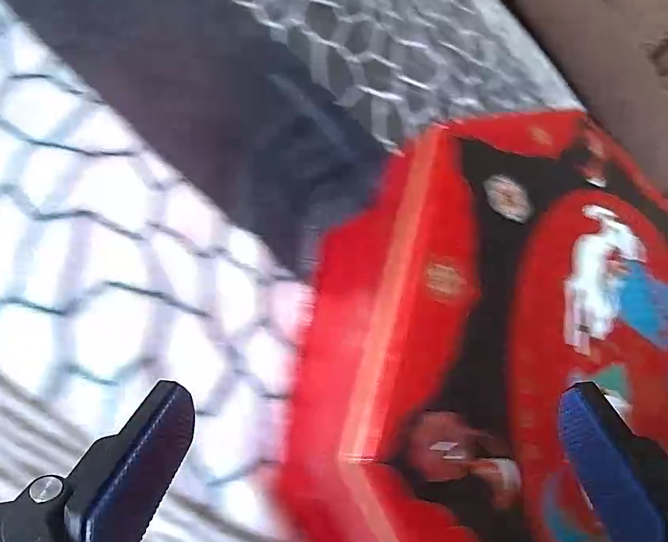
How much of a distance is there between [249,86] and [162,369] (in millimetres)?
129

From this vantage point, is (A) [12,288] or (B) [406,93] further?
(B) [406,93]

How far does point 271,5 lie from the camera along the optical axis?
0.23 metres

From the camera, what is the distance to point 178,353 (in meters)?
0.16

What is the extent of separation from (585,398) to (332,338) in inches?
3.46

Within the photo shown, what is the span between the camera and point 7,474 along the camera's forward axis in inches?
4.37

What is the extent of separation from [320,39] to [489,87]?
0.17 meters

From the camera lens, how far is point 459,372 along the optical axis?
0.13 m

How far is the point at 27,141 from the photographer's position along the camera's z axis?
0.14 m

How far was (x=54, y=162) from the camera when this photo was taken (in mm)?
145

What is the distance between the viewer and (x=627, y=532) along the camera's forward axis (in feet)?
0.21

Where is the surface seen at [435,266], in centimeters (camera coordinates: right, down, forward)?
(2.9, -0.1, 13.6)

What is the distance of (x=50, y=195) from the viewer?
0.14m

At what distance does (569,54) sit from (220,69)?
0.92 meters

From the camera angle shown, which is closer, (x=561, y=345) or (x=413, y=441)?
(x=413, y=441)

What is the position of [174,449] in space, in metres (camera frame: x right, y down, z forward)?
(-0.036, 0.039, 0.099)

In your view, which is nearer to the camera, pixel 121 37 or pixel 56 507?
pixel 56 507

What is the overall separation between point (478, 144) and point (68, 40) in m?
0.16

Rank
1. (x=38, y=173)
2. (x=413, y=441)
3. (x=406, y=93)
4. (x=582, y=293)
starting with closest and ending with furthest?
(x=413, y=441) → (x=38, y=173) → (x=582, y=293) → (x=406, y=93)

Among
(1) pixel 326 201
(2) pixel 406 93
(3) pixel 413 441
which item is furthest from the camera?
(2) pixel 406 93

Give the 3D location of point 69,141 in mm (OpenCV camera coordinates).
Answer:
(-94, -44, 150)

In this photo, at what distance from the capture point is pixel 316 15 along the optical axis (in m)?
0.25

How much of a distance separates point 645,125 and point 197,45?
3.554 ft
